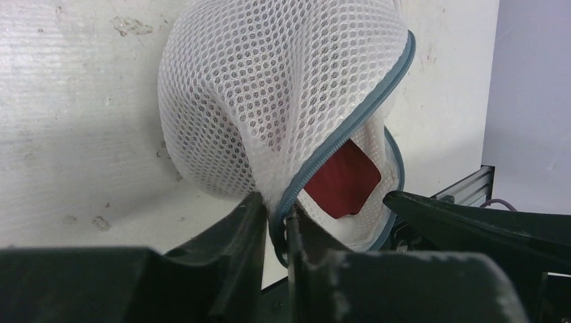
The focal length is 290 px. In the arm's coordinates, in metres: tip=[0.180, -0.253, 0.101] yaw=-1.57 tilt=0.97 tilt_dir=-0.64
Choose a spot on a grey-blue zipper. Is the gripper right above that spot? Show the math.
Grey-blue zipper: pixel (367, 107)
Where the gripper would land: (198, 172)
Error right in the image ≈ 0.010 m
Error up in the image ≈ 0.044 m
Image right, in the arm's axes = (cos(yaw), sin(yaw)) = (cos(-1.57), sin(-1.57)) = (0.001, -1.000)
Image up, in the arm's axes = (-sin(yaw), cos(yaw)) = (1.000, 0.001)
Move = error right × image right + error up × image up = 0.010 × (0.001, -1.000) + 0.044 × (1.000, 0.001) = (0.044, -0.010) m
New position = tip + move = (0.180, -0.253) + (0.044, -0.010) = (0.224, -0.263) m
Distance to move = √(0.044² + (-0.010)²) = 0.045 m
Lined up (within 0.02 m)? 0.045 ≥ 0.02, so no
